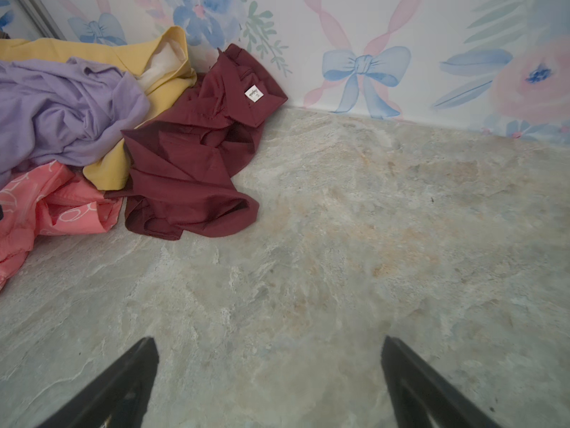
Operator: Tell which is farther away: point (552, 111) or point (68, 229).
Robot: point (552, 111)
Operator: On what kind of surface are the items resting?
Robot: They are resting on a greyish, mottled surface that resembles stone.
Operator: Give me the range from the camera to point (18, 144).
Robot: approx. 324 mm
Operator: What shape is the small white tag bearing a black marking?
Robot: Roughly square
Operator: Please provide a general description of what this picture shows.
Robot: The picture shows a pile of crumpled fabric items in several colours at the upper left of a mostly empty surface, with a floral-patterned backdrop behind and two dark gripper fingers at the bottom edge.
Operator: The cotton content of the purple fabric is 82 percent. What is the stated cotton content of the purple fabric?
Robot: The stated cotton content of the purple fabric is 82 percent.
